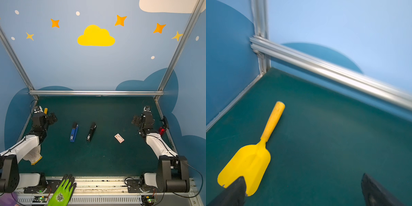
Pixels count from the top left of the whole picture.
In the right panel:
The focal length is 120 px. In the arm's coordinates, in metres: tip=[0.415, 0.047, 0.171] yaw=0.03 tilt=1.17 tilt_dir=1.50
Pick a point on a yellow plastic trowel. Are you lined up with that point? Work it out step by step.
Yellow plastic trowel: pixel (254, 156)
Going straight down, the gripper lands at: (281, 197)
Offset right in the image ≈ -0.061 m
Offset up in the image ≈ 0.060 m
Image right, in the arm's axes = (cos(yaw), sin(yaw)) = (cos(0.03), sin(0.03)) = (1.000, 0.030)
Image up, in the arm's axes = (-sin(yaw), cos(yaw)) = (-0.030, 1.000)
Move = offset right × image right + offset up × image up = -0.061 × (1.000, 0.030) + 0.060 × (-0.030, 1.000) = (-0.063, 0.058) m
New position = tip + move = (0.415, 0.047) + (-0.063, 0.058) = (0.352, 0.105) m
Length of the move = √((-0.063)² + 0.058²) = 0.086 m
Lined up (within 0.02 m)? 0.086 ≥ 0.02, so no
